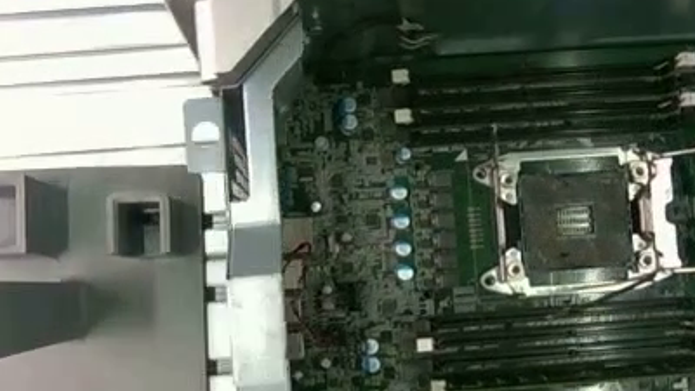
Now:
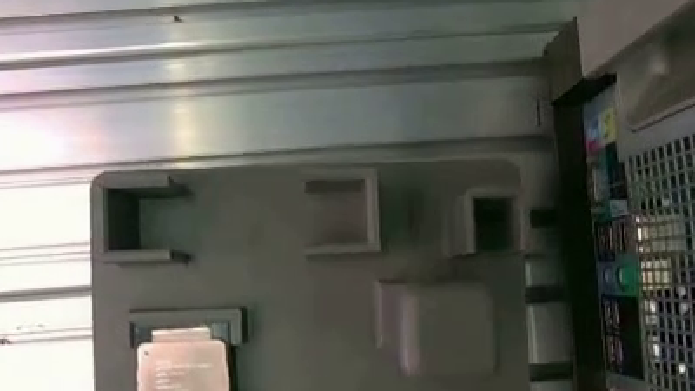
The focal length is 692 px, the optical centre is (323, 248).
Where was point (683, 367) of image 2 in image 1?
hidden
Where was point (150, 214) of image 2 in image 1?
out of view
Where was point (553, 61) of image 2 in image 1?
hidden
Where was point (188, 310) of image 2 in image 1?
out of view
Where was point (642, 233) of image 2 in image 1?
hidden
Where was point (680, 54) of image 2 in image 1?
hidden
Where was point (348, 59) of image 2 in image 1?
[42, 71]
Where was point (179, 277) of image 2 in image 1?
out of view
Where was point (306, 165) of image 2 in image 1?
out of view
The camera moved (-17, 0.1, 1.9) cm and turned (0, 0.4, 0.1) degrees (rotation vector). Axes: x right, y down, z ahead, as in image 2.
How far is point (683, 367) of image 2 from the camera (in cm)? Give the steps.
Same point in image 1: hidden, so can't triangulate
Estimated depth ≈ 27.1 cm
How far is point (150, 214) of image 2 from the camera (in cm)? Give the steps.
Same point in image 1: out of view, so can't triangulate
Estimated depth ≈ 34.5 cm
